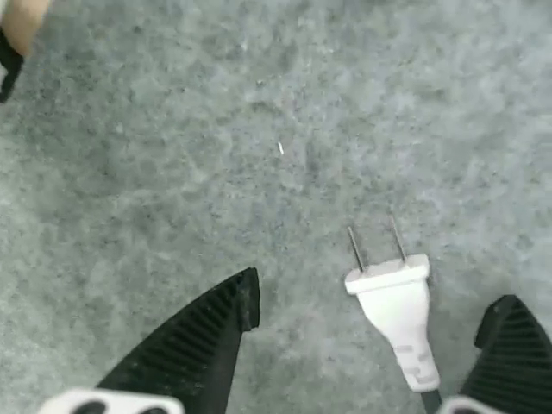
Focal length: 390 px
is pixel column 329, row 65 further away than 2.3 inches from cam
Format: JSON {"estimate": true}
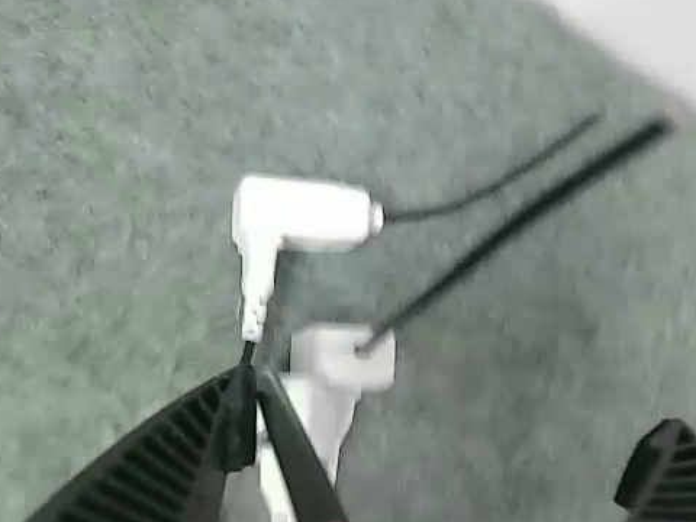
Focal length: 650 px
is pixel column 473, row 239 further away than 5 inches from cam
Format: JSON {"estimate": true}
